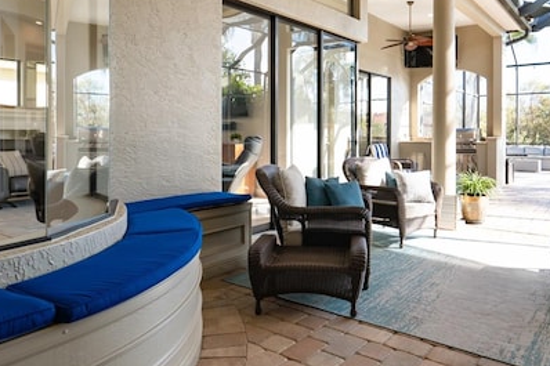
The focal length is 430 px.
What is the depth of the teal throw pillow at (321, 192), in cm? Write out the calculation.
Edge pixels: (304, 181), (336, 181)
Real size ≈ 28.4 cm
Size in pixels = 336 − 304 = 32 px
Depth = focal length × real size ÷ size in pixels = 430 × 28.4 ÷ 32 = 381.6 cm
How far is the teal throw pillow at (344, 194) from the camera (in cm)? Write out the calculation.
Edge pixels: (326, 193), (362, 194)
Real size ≈ 32.9 cm
Size in pixels = √((362 − 326)² + (194 − 193)²) = 36 px
Depth = focal length × real size ÷ size in pixels = 430 × 32.9 ÷ 36 = 393.0 cm
